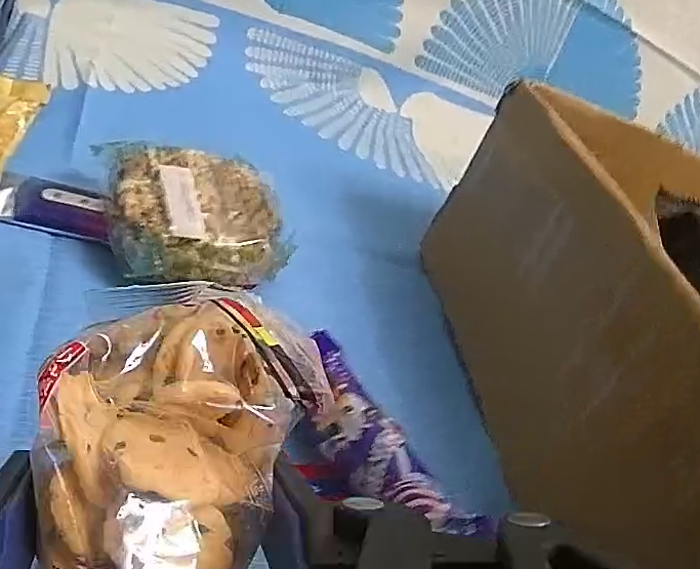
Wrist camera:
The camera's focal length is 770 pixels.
The spot at <33, 298> has a depth from the camera of 31.5 cm.
From the viewpoint of this photo, the spot at <667, 139> is 47.2 cm away.
In this image, the depth of the spot at <147, 458> is roughly 12.0 cm.
Between the spot at <8, 1> and the spot at <205, 195>, the one lying at greater depth is the spot at <8, 1>.
